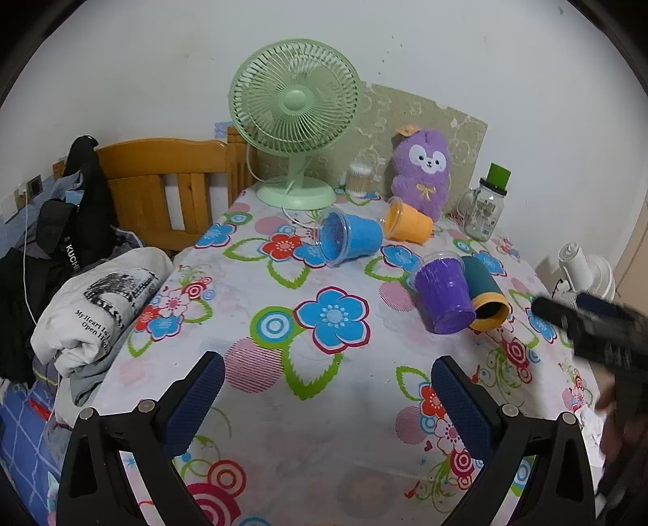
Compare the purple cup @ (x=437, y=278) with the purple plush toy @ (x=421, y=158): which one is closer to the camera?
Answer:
The purple cup
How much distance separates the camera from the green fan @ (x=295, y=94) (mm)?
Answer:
Approx. 294 mm
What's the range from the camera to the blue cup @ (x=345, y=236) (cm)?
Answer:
Approx. 30.9 cm
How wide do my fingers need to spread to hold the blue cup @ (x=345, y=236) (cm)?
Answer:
Approx. 9.4 cm
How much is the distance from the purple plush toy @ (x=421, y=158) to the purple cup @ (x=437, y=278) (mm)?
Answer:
Approx. 340 mm
